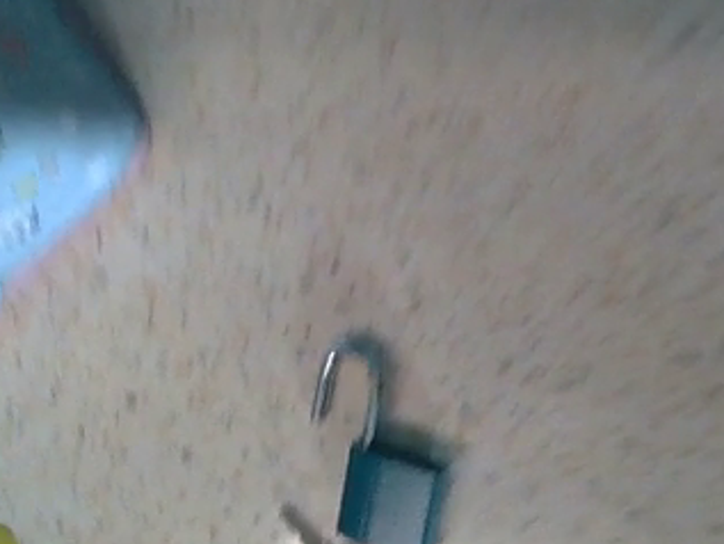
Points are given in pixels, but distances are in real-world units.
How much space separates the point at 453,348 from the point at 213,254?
0.074m

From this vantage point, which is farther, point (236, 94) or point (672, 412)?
point (236, 94)

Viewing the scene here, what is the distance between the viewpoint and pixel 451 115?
21.1 cm

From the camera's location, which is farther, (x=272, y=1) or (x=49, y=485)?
(x=49, y=485)

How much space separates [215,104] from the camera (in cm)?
24.4

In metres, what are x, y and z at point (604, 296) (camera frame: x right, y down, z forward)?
(0.055, 0.005, 0.199)

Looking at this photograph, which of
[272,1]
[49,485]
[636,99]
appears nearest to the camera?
[636,99]

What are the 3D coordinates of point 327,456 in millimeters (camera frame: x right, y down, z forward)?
(-9, 48, 240)

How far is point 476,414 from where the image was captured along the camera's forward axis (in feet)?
0.715

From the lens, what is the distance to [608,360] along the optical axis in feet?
0.657

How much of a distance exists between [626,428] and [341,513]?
75mm

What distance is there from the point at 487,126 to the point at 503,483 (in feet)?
0.282

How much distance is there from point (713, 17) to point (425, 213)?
80mm

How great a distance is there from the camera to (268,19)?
9.15 inches

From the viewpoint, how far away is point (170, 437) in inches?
10.46

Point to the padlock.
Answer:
(391, 494)

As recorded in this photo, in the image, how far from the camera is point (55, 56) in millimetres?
243

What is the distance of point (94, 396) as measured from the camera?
10.96 inches
